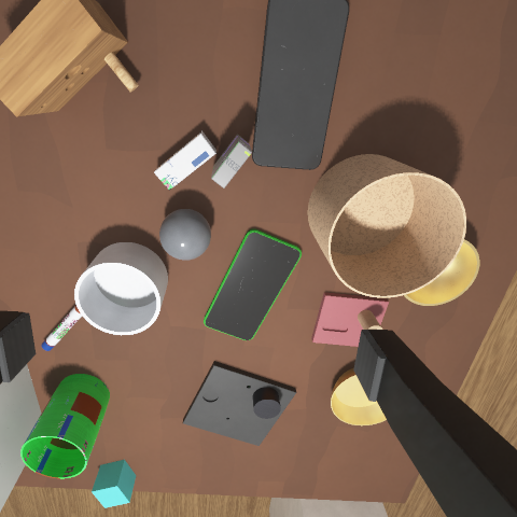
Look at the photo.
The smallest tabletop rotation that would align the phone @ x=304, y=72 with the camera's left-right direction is 83 degrees.
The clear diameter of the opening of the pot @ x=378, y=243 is 118 mm.
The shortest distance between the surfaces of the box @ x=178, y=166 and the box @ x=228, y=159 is 7 mm.
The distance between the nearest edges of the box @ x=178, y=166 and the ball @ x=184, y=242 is 22 mm.
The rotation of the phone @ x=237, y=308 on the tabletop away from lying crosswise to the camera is 64 degrees.
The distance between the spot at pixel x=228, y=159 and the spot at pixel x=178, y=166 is 65 mm.
